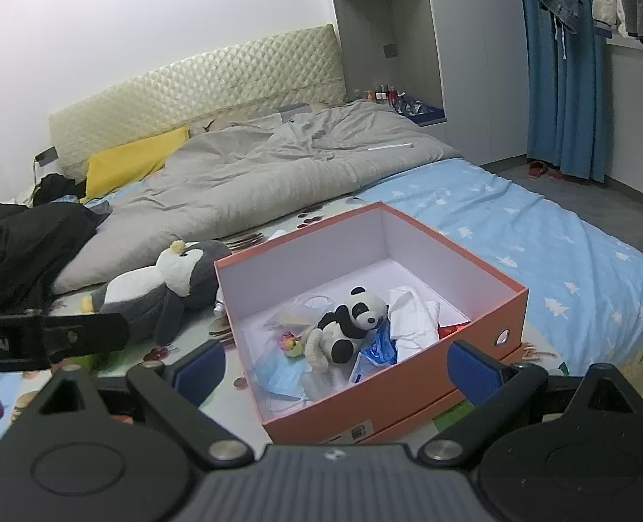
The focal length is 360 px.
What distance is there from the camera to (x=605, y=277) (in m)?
0.495

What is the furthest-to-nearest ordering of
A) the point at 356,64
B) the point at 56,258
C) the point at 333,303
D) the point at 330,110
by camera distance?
the point at 356,64, the point at 330,110, the point at 56,258, the point at 333,303

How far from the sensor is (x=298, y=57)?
1.933 m

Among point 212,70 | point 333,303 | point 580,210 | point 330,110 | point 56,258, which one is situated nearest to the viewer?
point 333,303

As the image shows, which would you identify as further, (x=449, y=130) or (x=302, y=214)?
(x=449, y=130)

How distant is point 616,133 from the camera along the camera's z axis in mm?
1623

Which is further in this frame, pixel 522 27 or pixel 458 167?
pixel 522 27

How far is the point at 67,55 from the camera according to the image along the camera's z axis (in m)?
1.566

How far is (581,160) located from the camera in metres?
1.839

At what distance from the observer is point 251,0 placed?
1762mm

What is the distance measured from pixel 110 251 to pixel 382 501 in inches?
38.55

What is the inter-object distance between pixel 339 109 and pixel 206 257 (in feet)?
3.700

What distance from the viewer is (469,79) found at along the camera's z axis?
73.19 inches

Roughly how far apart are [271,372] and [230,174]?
76.3cm

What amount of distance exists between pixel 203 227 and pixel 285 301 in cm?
33.9

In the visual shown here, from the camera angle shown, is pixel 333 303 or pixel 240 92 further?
pixel 240 92

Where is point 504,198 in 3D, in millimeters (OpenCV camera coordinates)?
(443, -151, 809)

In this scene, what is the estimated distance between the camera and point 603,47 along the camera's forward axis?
137.6 cm

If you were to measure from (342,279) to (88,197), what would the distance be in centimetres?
165.3

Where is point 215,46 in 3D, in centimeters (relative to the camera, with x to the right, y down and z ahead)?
(-63.8, -125.3, 183.9)

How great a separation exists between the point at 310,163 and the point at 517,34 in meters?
1.927

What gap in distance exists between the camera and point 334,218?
62.1cm

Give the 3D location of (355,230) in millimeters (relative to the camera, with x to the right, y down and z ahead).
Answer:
(59, -54, 641)
